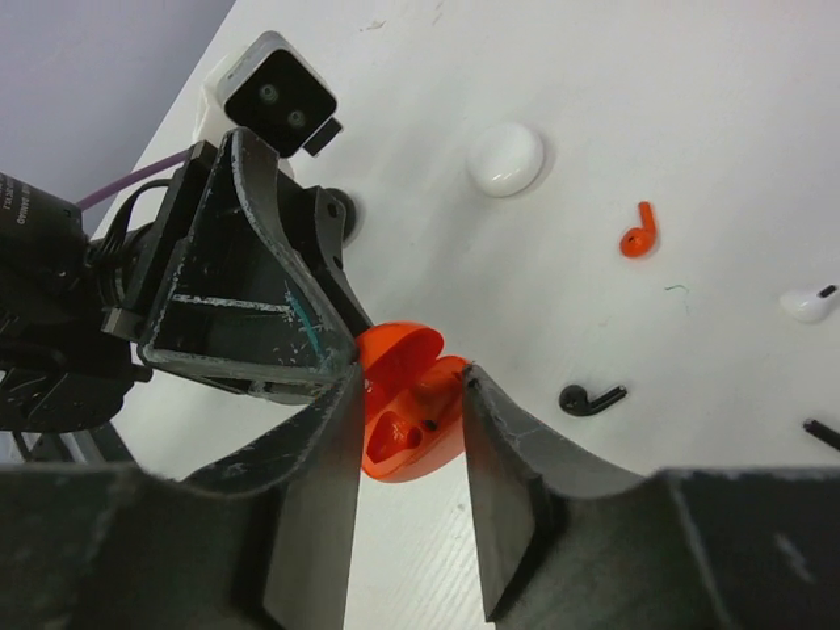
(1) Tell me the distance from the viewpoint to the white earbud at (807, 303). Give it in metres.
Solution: 0.213 metres
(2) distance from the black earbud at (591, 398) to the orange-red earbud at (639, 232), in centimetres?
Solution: 8.8 centimetres
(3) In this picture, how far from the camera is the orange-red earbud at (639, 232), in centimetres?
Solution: 25.9 centimetres
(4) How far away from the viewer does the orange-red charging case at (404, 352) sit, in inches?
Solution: 6.0 inches
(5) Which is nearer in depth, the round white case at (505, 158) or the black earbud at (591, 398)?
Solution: The black earbud
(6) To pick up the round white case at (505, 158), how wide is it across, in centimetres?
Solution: 4.8 centimetres
